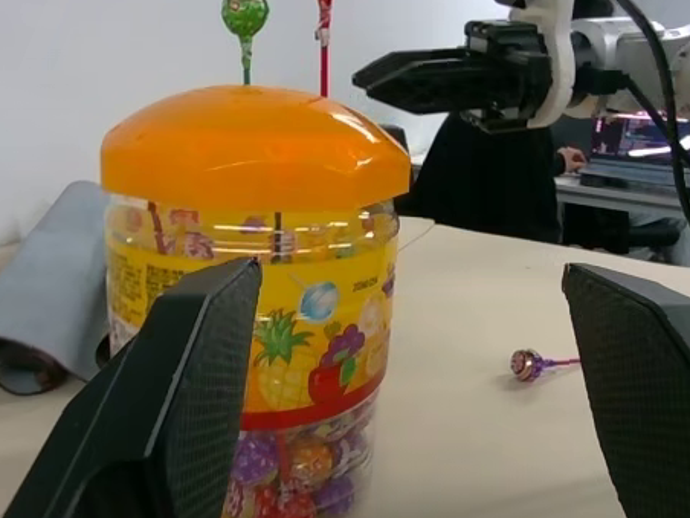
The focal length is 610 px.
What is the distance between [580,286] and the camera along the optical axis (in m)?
0.097

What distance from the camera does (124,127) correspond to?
265mm

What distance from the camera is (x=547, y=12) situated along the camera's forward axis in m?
0.315

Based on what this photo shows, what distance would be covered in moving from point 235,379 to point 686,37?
1.156ft

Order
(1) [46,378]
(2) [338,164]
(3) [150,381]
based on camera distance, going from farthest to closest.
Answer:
1. (1) [46,378]
2. (2) [338,164]
3. (3) [150,381]

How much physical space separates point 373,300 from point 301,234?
0.048 metres

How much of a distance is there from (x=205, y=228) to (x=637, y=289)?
0.634ft

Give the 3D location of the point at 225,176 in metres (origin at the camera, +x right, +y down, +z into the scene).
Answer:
(-0.046, -0.032, 0.235)

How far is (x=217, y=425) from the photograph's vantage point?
0.251ft

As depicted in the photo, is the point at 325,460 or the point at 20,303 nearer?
the point at 325,460

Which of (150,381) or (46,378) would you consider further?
(46,378)

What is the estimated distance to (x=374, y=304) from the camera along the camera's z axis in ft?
0.893

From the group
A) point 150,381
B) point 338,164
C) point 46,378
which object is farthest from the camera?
point 46,378

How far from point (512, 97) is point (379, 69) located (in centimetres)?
7.6

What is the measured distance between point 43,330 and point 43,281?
0.070 metres

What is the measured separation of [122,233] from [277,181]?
3.05 inches

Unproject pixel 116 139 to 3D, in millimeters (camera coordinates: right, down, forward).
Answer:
(-97, -51, 258)

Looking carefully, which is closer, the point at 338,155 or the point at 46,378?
the point at 338,155

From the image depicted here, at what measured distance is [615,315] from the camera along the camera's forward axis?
82 mm

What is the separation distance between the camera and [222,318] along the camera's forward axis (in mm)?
81

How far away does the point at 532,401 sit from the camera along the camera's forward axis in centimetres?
43.5

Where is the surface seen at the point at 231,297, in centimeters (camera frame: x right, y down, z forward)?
(-1.6, 0.5, 8.6)

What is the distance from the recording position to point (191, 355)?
69mm
